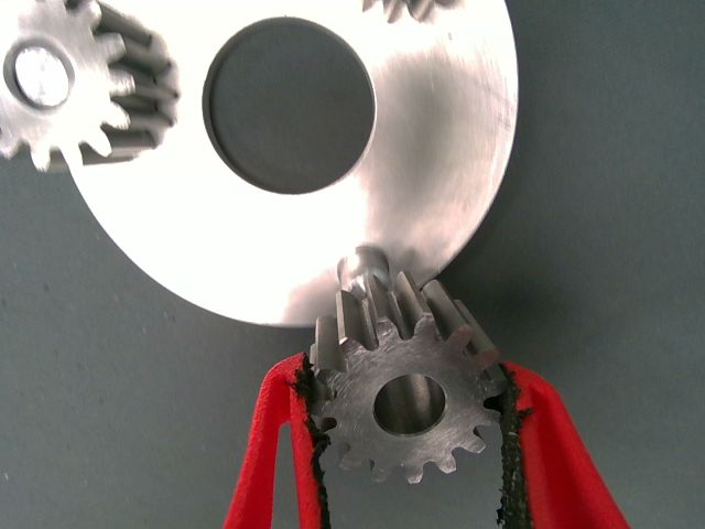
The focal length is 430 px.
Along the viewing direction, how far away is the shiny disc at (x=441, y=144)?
That's 12.9 centimetres.
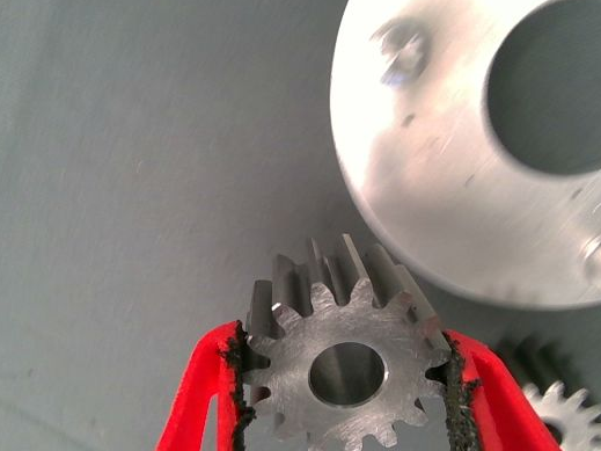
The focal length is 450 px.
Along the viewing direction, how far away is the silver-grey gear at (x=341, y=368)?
That's 9.3 centimetres.
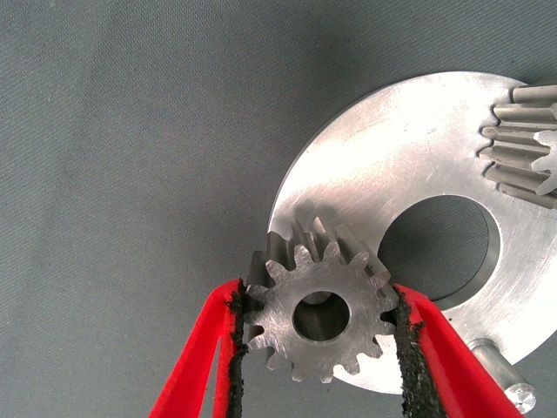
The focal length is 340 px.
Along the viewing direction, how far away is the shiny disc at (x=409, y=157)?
That's 12.1 centimetres.
